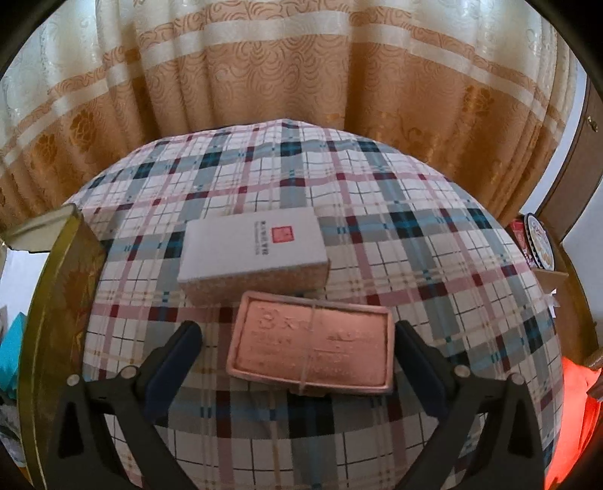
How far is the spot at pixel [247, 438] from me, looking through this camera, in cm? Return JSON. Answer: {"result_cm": 8.1}
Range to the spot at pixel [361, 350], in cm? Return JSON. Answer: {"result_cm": 9.1}
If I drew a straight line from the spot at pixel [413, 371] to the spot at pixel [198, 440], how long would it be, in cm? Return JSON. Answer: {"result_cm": 10.4}
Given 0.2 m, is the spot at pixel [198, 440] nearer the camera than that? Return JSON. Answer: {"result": true}
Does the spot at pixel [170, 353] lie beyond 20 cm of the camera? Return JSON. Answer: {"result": false}
